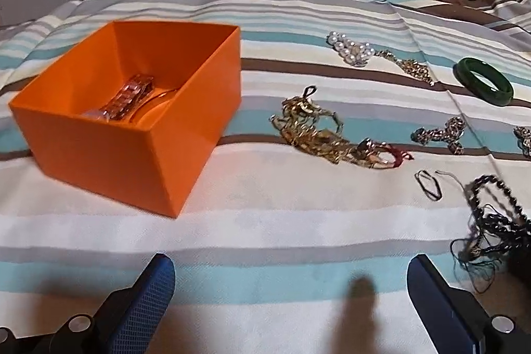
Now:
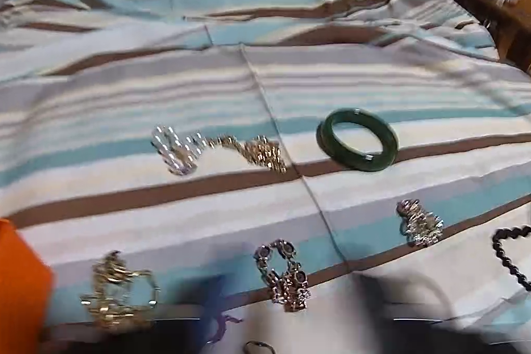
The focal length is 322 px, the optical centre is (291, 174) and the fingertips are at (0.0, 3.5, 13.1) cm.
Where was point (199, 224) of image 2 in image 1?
[372, 96]
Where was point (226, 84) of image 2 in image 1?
[381, 21]
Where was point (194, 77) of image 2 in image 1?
[354, 11]
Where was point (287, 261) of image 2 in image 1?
[444, 136]
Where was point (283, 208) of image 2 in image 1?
[434, 104]
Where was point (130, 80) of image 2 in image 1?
[299, 1]
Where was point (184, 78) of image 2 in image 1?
[346, 10]
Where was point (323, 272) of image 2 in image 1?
[470, 149]
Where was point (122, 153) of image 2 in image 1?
[302, 42]
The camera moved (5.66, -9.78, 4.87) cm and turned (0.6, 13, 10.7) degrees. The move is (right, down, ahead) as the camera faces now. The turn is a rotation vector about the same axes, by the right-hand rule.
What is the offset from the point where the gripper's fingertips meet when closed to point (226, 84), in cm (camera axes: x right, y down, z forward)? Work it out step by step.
Same point in image 1: (381, 21)
Lens distortion: too large to triangulate
Depth by eye ≈ 30.3 cm
Right of the camera ≈ -6.4 cm
Down from the camera ≈ -8.8 cm
Offset = (right, down, depth) - fingertips = (-6.4, -8.8, 30.3) - (0.0, 3.5, 13.1) = (-6.4, -12.3, 17.2) cm
Would the fingertips close on that exact spot? no
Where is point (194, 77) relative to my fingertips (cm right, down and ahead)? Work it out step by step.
Same point in image 1: (354, 11)
Lens distortion: too large to triangulate
Depth by eye ≈ 30.3 cm
Right of the camera ≈ -9.8 cm
Down from the camera ≈ -9.8 cm
Offset = (right, down, depth) - fingertips = (-9.8, -9.8, 30.3) - (0.0, 3.5, 13.1) = (-9.8, -13.3, 17.2) cm
Would the fingertips close on that exact spot? no
